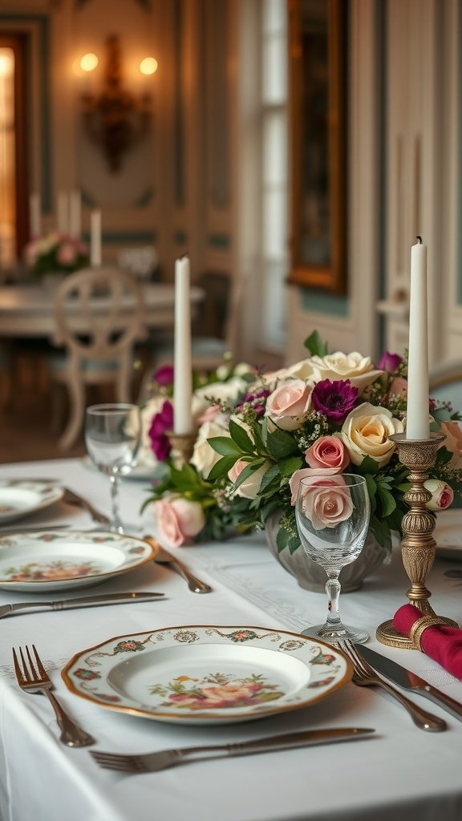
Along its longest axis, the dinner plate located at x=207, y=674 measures 1 foot.
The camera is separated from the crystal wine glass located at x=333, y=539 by 6 feet.
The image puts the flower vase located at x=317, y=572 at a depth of 6 feet.
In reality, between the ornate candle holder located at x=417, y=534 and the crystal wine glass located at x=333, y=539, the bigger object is the ornate candle holder.
